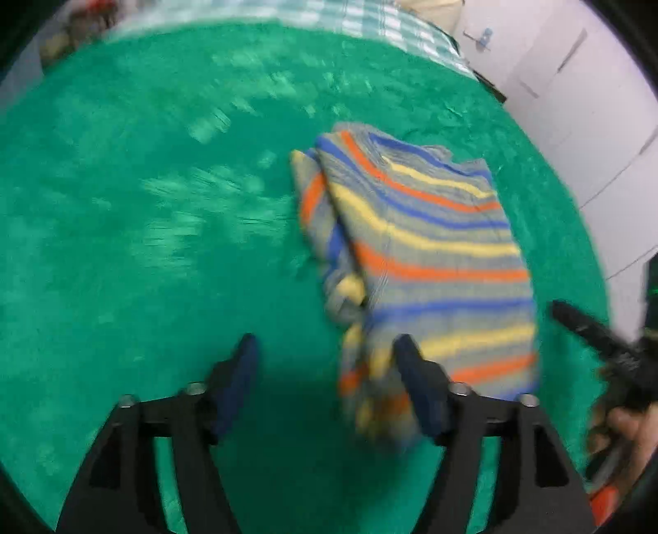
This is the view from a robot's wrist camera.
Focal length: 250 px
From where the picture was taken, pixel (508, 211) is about 25.7 cm away.
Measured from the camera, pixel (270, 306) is 14.9 cm away.
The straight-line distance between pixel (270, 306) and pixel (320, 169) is 9.7 cm.
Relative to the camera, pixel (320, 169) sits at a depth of 16.3 cm.
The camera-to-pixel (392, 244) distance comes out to 14.3 cm.
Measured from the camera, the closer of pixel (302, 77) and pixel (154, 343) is pixel (154, 343).
